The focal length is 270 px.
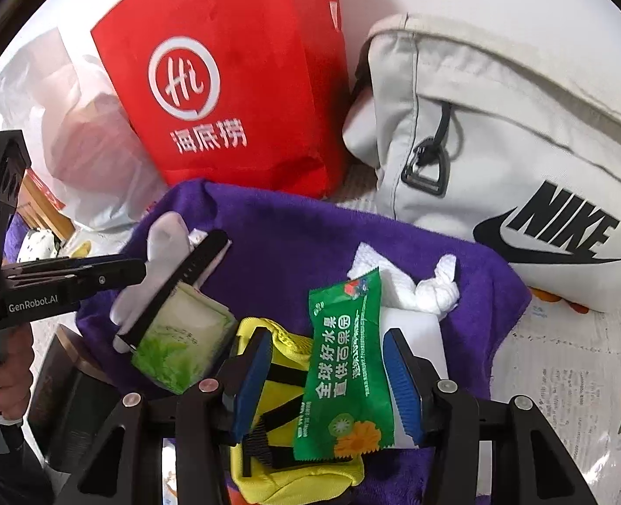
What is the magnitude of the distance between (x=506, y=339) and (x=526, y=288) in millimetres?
43

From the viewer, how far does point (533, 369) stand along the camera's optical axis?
134 mm

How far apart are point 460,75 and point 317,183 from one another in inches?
6.25

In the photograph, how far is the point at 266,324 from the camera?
146 millimetres

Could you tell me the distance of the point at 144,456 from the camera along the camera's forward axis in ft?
0.156

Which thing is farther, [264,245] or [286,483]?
[264,245]

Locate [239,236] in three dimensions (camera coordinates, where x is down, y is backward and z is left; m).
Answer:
(-0.016, -0.257, 0.070)

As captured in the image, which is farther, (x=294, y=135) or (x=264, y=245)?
(x=264, y=245)

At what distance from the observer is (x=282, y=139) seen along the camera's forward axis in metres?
0.215

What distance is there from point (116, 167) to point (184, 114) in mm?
144

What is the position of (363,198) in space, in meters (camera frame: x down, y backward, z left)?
(-0.057, -0.275, -0.055)

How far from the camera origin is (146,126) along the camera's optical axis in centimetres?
23.7

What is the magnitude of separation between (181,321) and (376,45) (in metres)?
0.236

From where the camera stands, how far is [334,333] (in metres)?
0.146

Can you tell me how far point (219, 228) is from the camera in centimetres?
24.6

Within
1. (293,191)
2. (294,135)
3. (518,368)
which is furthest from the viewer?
(293,191)

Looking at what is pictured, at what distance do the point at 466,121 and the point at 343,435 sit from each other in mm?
185

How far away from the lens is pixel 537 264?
144 millimetres

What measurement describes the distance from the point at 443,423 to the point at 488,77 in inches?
7.03

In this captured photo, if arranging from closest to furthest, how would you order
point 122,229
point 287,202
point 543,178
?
point 543,178 → point 287,202 → point 122,229

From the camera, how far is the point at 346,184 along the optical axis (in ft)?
0.944

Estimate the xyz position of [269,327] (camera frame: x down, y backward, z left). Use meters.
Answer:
(0.042, -0.146, 0.023)

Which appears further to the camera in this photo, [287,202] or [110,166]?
[110,166]
